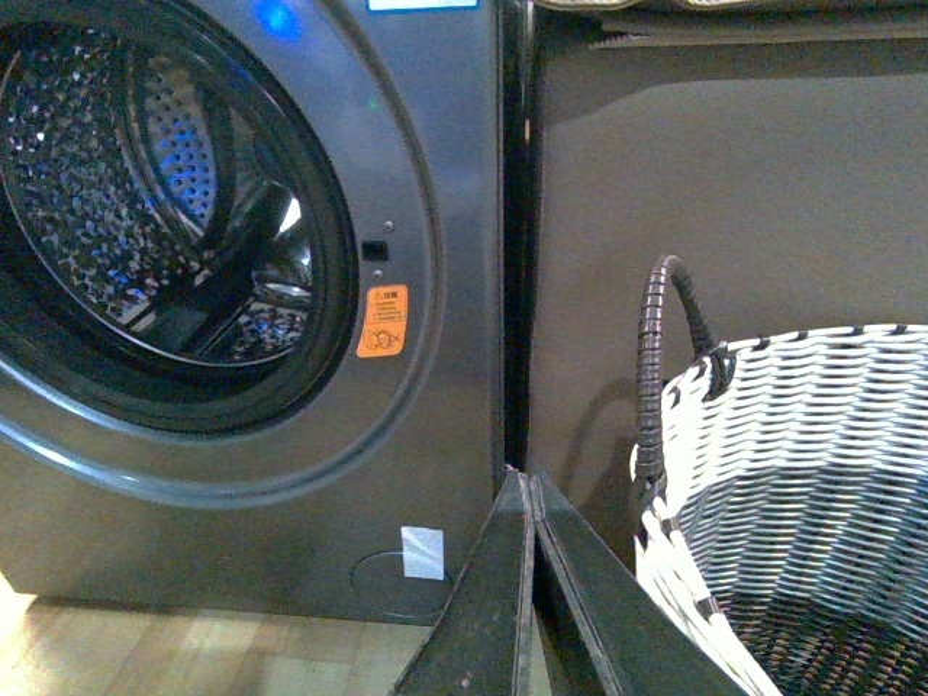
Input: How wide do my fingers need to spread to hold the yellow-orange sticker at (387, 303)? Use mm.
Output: About 32 mm
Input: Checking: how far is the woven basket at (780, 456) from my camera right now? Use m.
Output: About 0.451 m
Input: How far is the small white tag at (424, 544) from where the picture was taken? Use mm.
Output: About 580 mm
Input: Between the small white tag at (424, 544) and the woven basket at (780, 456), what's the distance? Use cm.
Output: About 33.6 cm
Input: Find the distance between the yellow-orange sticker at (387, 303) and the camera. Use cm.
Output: About 44.7 cm
